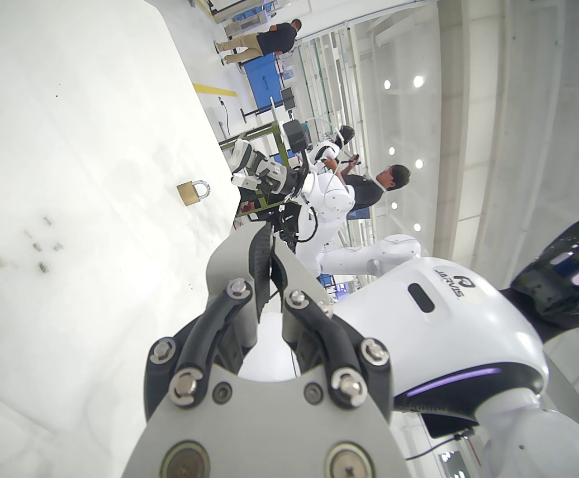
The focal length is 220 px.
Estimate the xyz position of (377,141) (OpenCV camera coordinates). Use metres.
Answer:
(2.435, -2.341, 4.991)

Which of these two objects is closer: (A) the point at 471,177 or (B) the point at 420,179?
(A) the point at 471,177

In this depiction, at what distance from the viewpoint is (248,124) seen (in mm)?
4352

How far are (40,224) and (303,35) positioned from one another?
5511 millimetres

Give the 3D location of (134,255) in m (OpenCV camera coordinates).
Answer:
(-0.189, 0.020, 0.288)

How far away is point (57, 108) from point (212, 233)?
0.35m

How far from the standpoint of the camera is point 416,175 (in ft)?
14.06

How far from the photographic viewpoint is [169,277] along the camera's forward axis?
347mm

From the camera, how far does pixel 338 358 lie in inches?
2.61

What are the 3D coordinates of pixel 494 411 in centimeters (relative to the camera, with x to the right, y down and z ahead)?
(33.2, 25.6, 28.6)

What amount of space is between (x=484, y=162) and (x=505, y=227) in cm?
101.8

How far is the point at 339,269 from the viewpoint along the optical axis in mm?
667

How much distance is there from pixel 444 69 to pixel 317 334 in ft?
15.32

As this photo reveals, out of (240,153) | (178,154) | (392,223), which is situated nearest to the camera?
(240,153)

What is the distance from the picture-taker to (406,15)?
132.35 inches

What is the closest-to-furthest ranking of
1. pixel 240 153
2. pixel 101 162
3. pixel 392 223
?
pixel 101 162, pixel 240 153, pixel 392 223

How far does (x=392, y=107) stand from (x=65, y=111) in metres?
5.64

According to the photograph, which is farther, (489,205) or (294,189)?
(489,205)

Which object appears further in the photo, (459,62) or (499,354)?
(459,62)

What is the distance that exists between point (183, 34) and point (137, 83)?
302.5 cm

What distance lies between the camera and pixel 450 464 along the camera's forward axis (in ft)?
10.07

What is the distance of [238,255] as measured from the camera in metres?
0.10

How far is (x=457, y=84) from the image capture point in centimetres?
286.9
